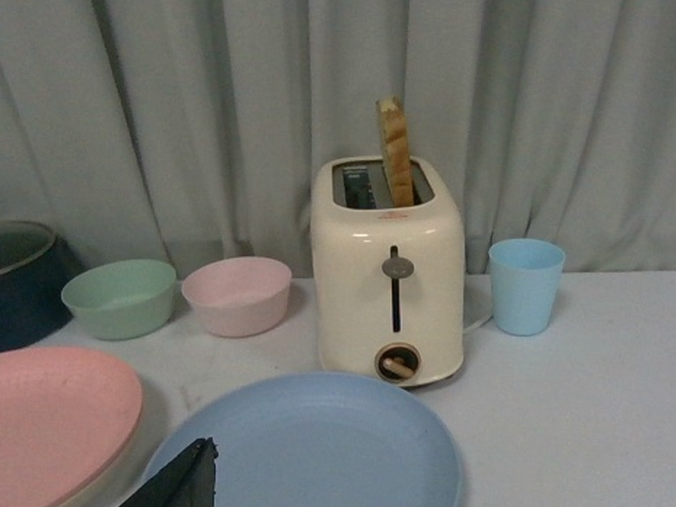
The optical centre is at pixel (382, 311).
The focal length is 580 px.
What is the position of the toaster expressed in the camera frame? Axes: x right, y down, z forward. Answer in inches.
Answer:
(0.2, -1.4, 17.6)
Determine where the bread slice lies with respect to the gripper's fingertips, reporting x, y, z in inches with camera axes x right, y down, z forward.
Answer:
(0.0, -7.3, 15.7)
